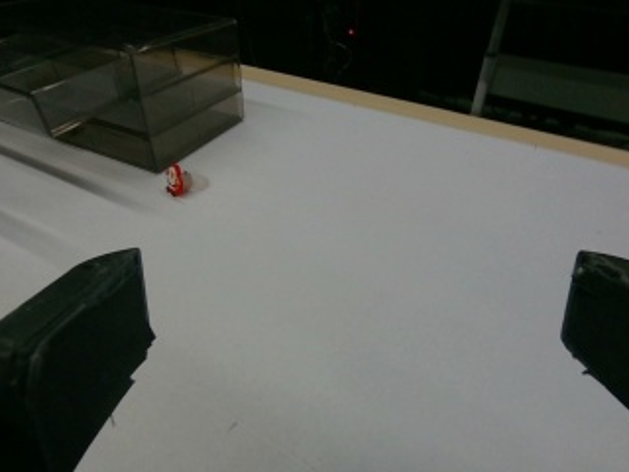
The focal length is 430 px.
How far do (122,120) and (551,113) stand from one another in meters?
1.83

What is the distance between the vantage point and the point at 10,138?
42.5cm

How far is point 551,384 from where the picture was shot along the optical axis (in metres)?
0.22

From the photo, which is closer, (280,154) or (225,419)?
(225,419)

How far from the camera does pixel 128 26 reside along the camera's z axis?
1.392ft

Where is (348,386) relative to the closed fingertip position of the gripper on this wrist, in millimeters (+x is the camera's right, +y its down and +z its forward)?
(8, 70, 105)

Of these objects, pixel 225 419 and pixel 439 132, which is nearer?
pixel 225 419

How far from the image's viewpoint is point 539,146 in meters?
0.43

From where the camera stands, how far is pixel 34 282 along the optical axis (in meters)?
0.27

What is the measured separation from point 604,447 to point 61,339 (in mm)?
231

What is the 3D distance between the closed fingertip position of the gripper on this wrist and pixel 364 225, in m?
0.21

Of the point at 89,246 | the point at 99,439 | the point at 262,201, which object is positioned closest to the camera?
the point at 99,439

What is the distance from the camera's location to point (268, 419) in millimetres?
204

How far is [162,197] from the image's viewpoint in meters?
0.35

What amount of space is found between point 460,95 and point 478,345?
5.827 ft

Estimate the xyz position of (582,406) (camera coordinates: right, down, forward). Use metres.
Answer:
(0.133, 0.084, 0.210)

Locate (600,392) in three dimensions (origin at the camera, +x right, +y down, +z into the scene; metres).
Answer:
(0.146, 0.080, 0.216)

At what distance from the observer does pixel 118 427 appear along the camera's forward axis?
7.85 inches

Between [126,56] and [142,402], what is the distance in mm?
242

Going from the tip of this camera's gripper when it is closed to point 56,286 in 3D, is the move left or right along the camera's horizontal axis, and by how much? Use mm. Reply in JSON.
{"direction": "left", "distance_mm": 52}

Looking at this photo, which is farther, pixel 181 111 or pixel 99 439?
pixel 181 111

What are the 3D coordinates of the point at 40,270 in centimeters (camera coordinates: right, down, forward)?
(-18.1, 2.3, 28.0)

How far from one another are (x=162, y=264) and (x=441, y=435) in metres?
0.20

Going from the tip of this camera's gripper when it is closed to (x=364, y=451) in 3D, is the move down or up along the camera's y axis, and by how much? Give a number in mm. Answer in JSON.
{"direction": "down", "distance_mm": 91}

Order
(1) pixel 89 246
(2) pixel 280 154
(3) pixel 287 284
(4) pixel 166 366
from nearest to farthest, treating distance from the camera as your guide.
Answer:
(4) pixel 166 366 → (3) pixel 287 284 → (1) pixel 89 246 → (2) pixel 280 154

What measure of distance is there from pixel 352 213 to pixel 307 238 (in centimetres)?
4.7

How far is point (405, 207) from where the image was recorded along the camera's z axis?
340 millimetres
